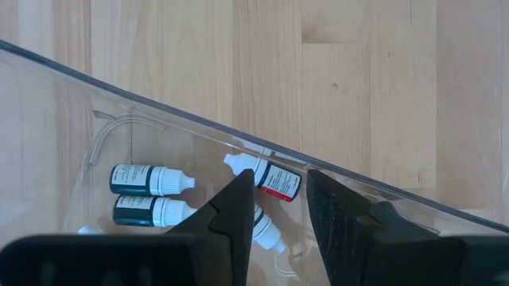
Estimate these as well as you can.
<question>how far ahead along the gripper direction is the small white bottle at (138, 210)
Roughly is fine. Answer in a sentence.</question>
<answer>Measured along the approach axis, the fingertips are short of the small white bottle at (138, 210) by 3 centimetres.</answer>
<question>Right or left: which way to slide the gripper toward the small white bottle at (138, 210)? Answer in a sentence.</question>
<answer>The side of the gripper that the small white bottle at (138, 210) is on is the left.</answer>
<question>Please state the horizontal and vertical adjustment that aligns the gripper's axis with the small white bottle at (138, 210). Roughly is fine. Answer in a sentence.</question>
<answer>It's 8 centimetres to the left and 3 centimetres down in the gripper's frame.</answer>
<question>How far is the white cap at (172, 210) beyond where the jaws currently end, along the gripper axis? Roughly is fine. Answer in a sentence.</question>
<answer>Depth-wise, along the approach, the white cap at (172, 210) lies in front of the fingers by 3 centimetres.</answer>
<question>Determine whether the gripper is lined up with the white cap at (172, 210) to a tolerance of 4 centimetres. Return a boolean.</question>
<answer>False</answer>
